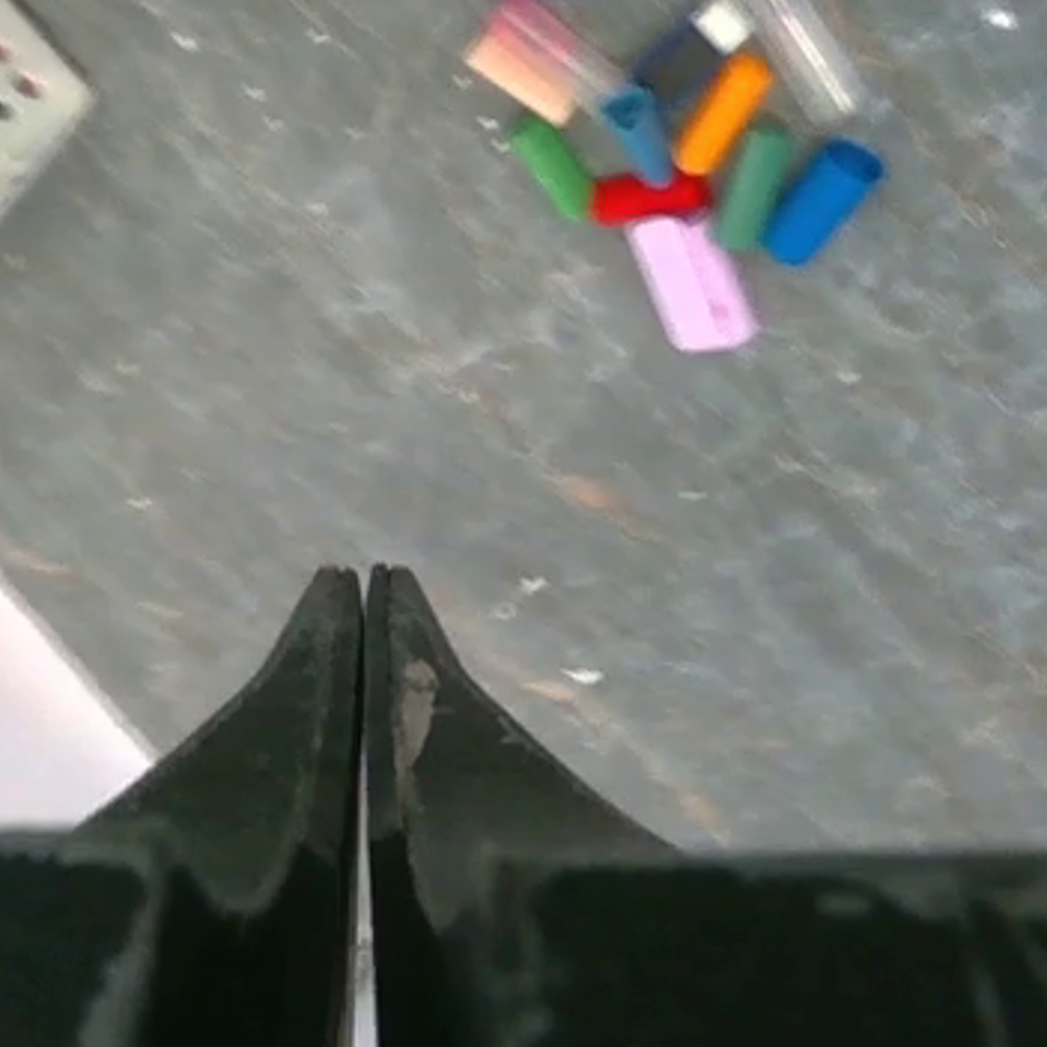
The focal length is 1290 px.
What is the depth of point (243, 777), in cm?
8.5
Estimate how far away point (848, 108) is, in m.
0.303
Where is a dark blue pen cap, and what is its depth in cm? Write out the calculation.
Position in the image: (848, 171)
Edges: (771, 255), (863, 150)
Span in the image = sqrt((863 - 771)^2 + (255 - 150)^2) = 140 px
Real span: about 3.3 cm
Distance = focal length * real span / span in the image = 1290 * 3.3 / 140 = 30.4 cm
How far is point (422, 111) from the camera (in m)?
0.368
